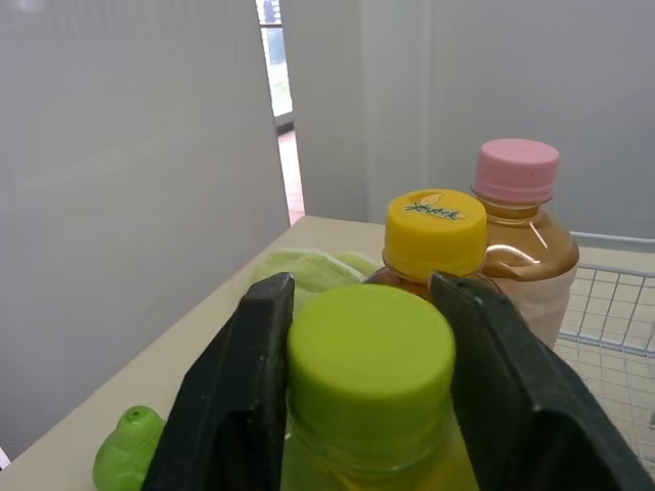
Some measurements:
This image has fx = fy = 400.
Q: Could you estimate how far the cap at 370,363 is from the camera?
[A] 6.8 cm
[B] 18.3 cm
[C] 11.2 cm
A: [A] 6.8 cm
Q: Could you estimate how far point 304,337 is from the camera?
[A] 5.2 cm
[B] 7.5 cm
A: [B] 7.5 cm
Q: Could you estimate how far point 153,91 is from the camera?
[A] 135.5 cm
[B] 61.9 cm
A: [B] 61.9 cm
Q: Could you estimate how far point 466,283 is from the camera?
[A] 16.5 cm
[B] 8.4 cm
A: [B] 8.4 cm
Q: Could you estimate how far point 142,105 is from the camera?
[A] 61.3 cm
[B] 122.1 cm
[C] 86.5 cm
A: [A] 61.3 cm
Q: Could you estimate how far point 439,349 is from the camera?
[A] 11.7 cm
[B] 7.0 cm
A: [B] 7.0 cm
